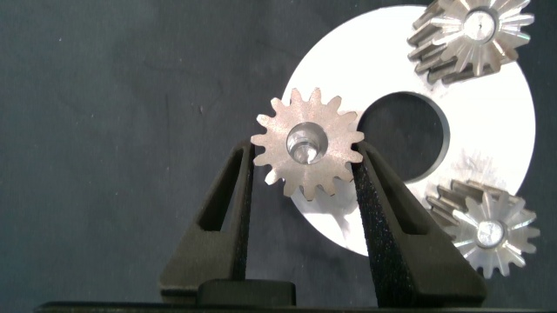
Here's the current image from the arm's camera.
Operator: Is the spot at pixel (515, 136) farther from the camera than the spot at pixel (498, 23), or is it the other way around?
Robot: spot at pixel (515, 136)
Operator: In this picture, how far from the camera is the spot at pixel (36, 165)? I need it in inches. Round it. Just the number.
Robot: 7
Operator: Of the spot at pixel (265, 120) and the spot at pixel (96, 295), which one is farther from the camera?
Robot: spot at pixel (96, 295)
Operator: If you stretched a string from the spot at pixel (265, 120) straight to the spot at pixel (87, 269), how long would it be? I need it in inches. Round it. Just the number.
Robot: 6
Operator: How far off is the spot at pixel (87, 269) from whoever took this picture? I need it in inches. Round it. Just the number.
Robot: 7
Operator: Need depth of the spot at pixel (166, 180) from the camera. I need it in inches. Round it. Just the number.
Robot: 7
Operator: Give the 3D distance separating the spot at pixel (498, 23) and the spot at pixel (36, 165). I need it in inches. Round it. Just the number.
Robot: 10
